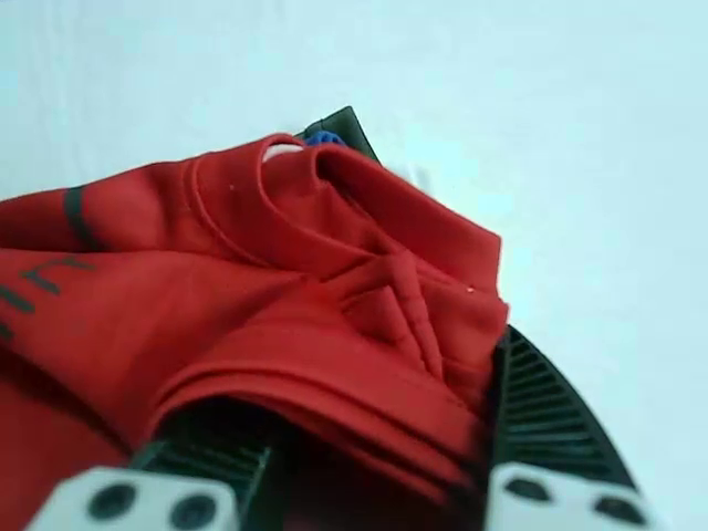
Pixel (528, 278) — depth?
It's about 0.192 meters away.
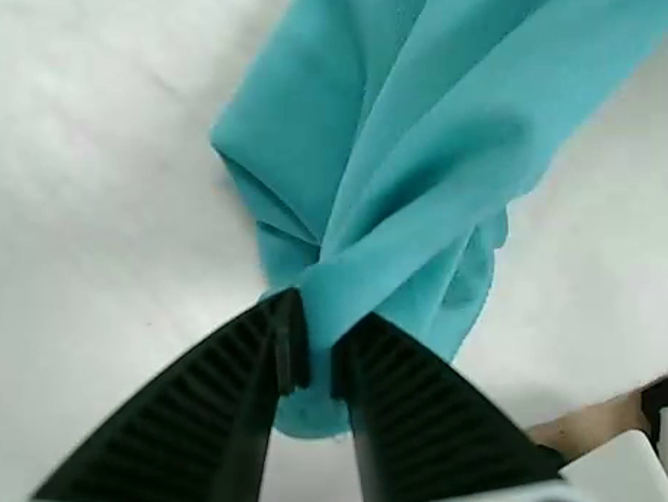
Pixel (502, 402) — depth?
It's about 0.235 meters away.
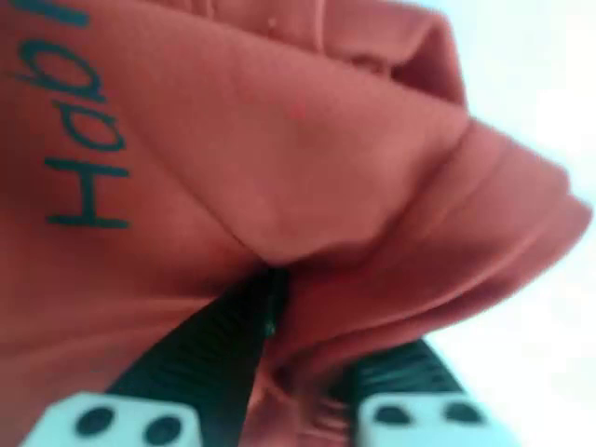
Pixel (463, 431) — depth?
It's about 0.074 meters away.
